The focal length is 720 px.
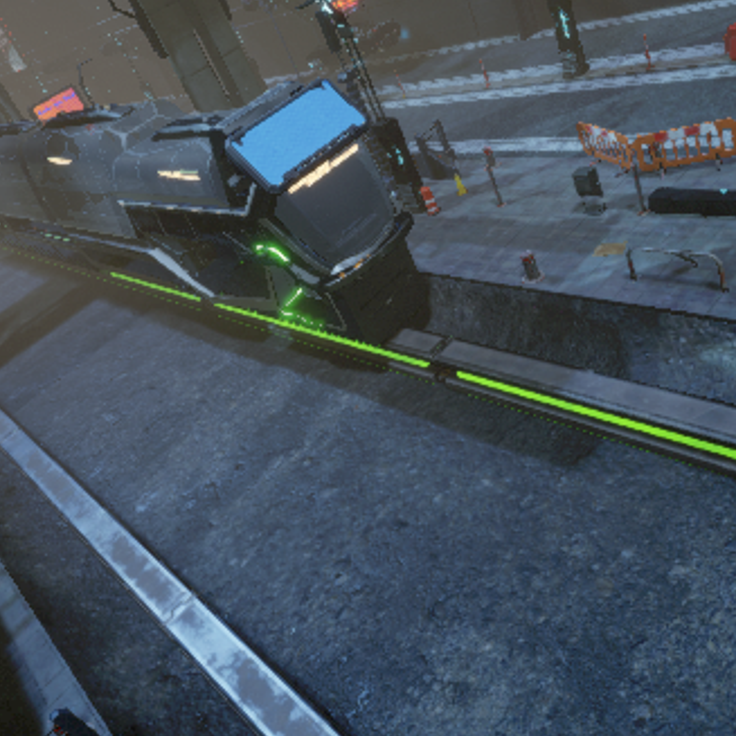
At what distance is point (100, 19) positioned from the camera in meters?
51.3

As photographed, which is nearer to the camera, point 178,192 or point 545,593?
point 545,593

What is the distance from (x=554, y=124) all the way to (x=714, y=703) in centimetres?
1548

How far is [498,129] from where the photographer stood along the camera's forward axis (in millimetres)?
20880

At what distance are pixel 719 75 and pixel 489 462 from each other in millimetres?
12468

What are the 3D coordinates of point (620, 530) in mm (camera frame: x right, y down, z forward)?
(3576, 2284, 10227)

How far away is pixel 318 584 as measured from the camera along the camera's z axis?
1175cm

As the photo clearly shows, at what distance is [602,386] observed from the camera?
11.5 m

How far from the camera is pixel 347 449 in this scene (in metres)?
14.1

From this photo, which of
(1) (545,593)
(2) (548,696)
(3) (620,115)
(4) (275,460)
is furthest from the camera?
(3) (620,115)

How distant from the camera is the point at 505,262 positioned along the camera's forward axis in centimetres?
1495

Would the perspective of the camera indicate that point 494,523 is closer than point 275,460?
Yes

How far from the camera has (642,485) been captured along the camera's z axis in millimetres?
10656

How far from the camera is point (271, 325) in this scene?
19028mm

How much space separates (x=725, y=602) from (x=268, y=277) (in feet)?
35.0

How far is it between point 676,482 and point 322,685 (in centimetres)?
582

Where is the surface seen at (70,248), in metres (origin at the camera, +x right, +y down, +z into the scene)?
(-10.35, -4.19, 25.16)

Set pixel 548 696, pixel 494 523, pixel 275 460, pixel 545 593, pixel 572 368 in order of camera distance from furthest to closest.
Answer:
1. pixel 275 460
2. pixel 572 368
3. pixel 494 523
4. pixel 545 593
5. pixel 548 696

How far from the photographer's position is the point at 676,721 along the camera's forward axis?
8.08 metres

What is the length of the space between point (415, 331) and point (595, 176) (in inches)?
191

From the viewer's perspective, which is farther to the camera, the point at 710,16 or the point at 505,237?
the point at 710,16

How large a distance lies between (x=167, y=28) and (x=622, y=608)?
60.3 feet

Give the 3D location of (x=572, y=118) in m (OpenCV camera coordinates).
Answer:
(5.58, -6.82, 19.33)
